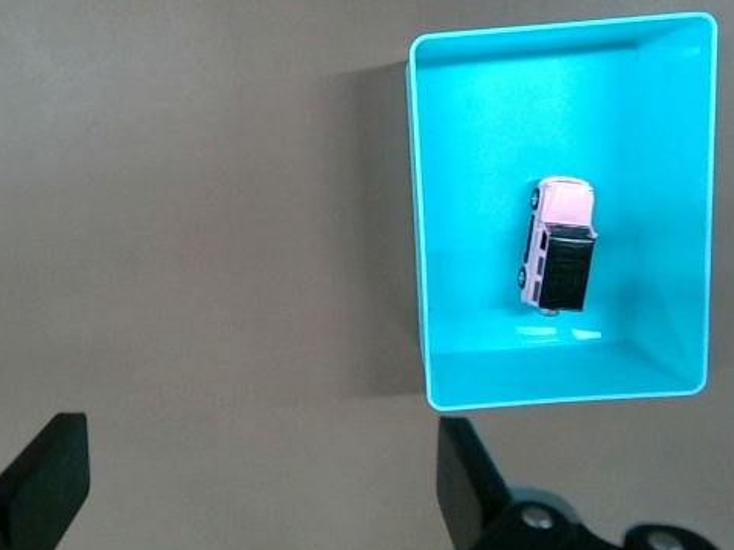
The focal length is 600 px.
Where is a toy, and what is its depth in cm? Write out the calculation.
Position in the image: (553, 278)
Edges: (547, 314), (570, 177)
Apparent size = √((570 − 547)² + (314 − 177)²) = 139 px
Physical size ≈ 13.1 cm
Distance from the camera = focal length × physical size / apparent size = 600 × 13.1 / 139 = 56.5 cm
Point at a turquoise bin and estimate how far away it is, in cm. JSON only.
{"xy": [604, 102], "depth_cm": 55.8}
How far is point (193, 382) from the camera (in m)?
0.618
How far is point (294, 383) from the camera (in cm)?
61.4
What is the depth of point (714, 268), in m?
0.579
